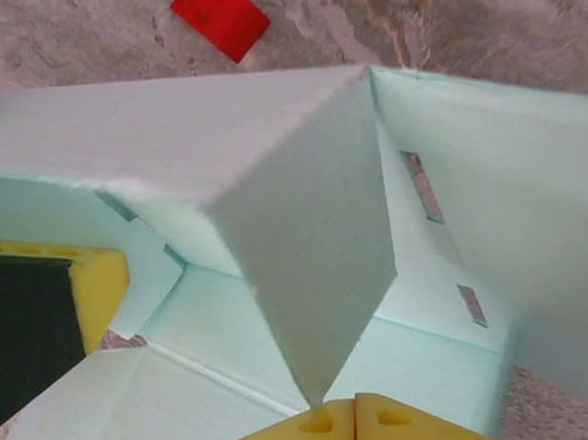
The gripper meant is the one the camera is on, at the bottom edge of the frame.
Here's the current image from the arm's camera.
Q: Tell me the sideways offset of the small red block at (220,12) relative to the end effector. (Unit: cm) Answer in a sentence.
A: Measured sideways from the fingers, the position of the small red block at (220,12) is 7.3 cm left.
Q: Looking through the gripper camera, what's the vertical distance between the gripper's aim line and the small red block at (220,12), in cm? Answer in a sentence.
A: For the arm to point straight at the small red block at (220,12), its up/down shift in the gripper's own frame is 6.5 cm up.
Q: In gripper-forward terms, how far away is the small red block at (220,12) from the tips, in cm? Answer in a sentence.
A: For the fingertips to be even with the small red block at (220,12), the arm must advance 23.8 cm.
